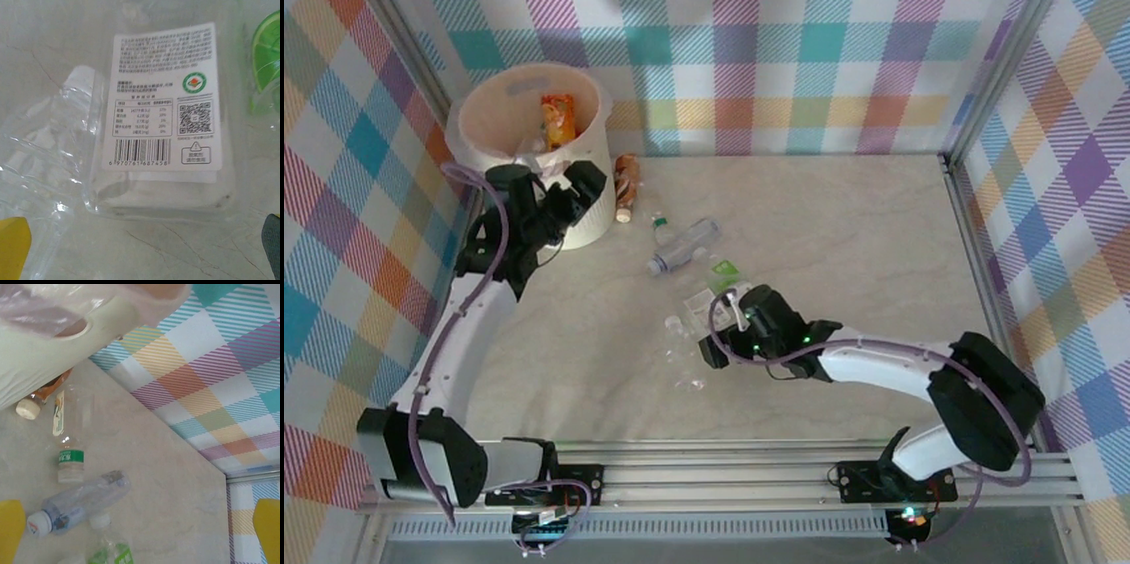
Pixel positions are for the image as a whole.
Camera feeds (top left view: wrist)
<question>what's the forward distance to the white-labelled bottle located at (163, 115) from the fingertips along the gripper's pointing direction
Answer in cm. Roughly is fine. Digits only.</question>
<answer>5</answer>
